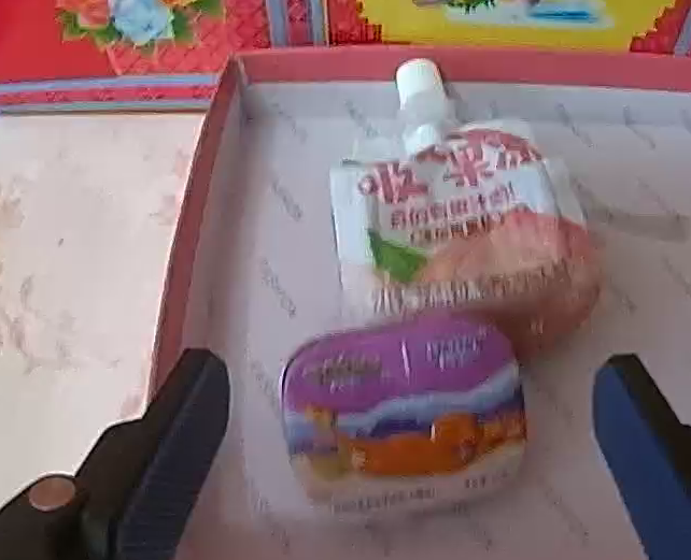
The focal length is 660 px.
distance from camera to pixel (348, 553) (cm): 16.4
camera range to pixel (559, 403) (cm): 18.1
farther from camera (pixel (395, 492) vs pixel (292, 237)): pixel (292, 237)
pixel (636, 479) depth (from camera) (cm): 9.1
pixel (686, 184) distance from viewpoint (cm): 21.6
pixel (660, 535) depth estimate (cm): 8.0
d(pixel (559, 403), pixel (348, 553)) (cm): 7.3
